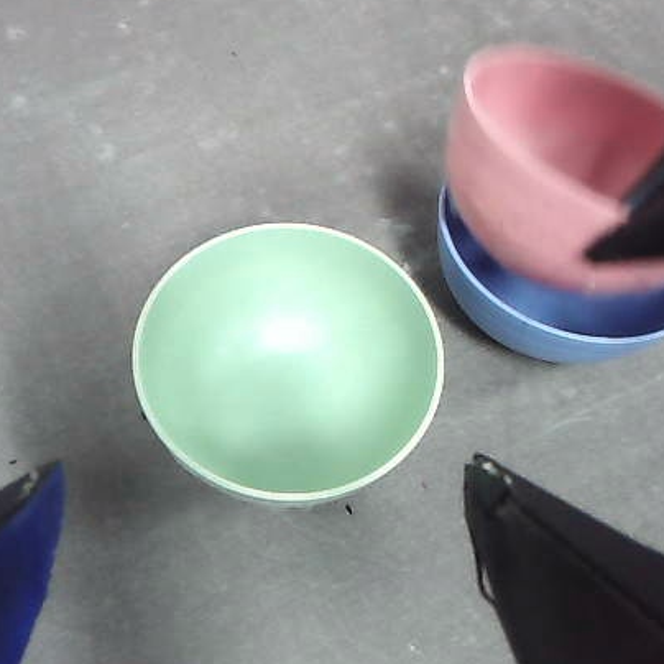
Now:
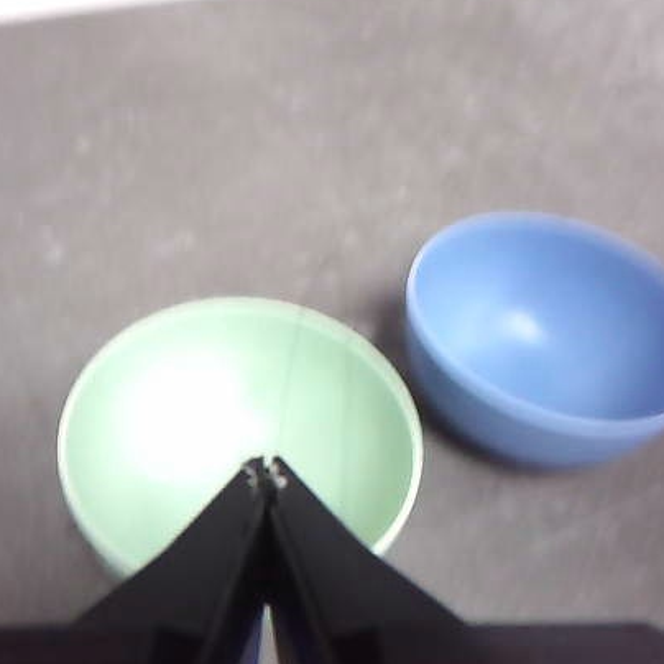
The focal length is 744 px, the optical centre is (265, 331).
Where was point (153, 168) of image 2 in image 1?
[195, 54]
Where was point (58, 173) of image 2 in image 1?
[103, 63]
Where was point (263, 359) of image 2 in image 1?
[306, 271]
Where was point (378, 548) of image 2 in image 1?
[404, 450]
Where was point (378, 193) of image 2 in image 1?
[419, 73]
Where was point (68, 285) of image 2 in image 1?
[123, 187]
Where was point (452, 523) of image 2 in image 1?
[472, 410]
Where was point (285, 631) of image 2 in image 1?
on the gripper
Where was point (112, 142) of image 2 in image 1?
[152, 24]
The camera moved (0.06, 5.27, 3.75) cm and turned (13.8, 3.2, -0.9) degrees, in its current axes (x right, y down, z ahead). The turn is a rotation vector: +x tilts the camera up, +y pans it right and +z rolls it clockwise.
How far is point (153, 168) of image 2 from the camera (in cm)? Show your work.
Match in image 1: (195, 54)
Lens distortion: small
Corrected for the turn = (195, 54) rotated by (-13.8, -3.2, 0.9) degrees = (161, 242)
Shift in y = 242 - 168 = 74 px
Pixels from centre = 242 - 331 = -89 px
Depth = (focal length * move down - pixels from centre * move ahead) / shift = (744 * 5.27 - (-89) * 3.75) / 74 = (3920.88 - (-333.75)) / 74 = 4254.63 / 74 = 57.5 cm
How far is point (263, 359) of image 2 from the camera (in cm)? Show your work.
Match in image 1: (306, 271)
Lens distortion: small
Corrected for the turn = (306, 271) rotated by (-13.8, -3.2, 0.9) degrees = (264, 452)
Shift in y = 452 - 359 = 93 px
Pixels from centre = 452 - 331 = 121 px
Depth = (focal length * move down - pixels from centre * move ahead) / shift = (744 * 5.27 - 121 * 3.75) / 93 = (3920.88 - 453.75) / 93 = 3467.13 / 93 = 37.3 cm
